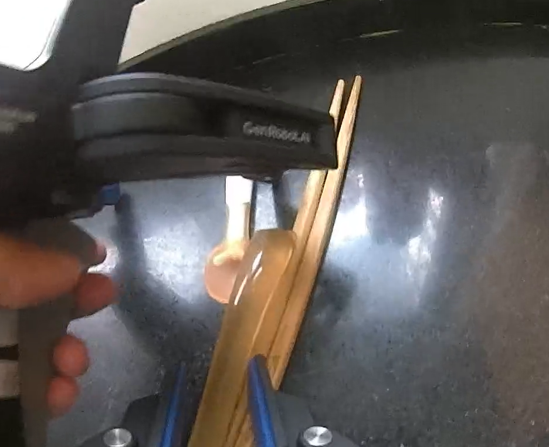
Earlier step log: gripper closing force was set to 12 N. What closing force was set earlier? The gripper closing force was set to 12 N.
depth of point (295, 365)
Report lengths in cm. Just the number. 14.1
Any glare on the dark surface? Yes, bright patches of reflected light
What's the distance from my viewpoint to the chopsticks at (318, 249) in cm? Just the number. 16.1
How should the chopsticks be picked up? Grip both together, gently, near the middle
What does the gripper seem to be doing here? Picking up or placing utensils
